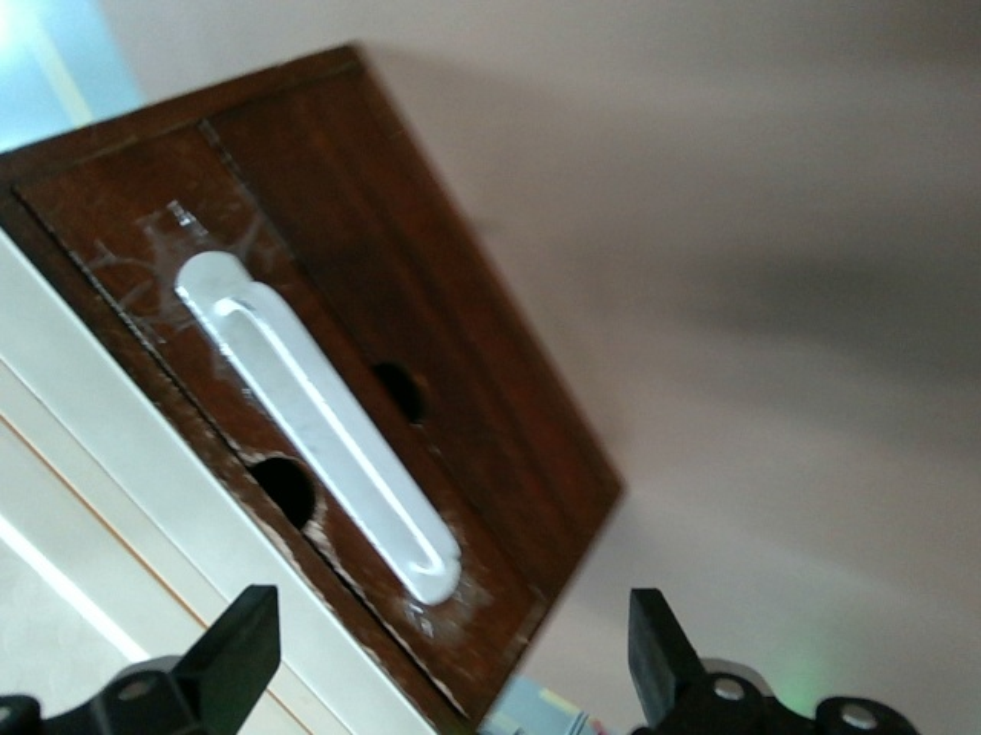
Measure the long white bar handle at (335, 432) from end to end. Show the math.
True span ≈ 20.3 cm
Edge pixels: (197, 255), (455, 586)
Span in pixels = √((455 - 197)² + (586 - 255)²) = 420 px
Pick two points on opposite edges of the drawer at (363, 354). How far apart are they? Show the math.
True span ≈ 35.2 cm
Edge pixels: (153, 108), (561, 587)
Span in pixels = √((561 - 153)² + (587 - 108)²) = 629 px
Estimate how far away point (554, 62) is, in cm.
28.7
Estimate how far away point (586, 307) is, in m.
0.374
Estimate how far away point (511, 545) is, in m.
0.373
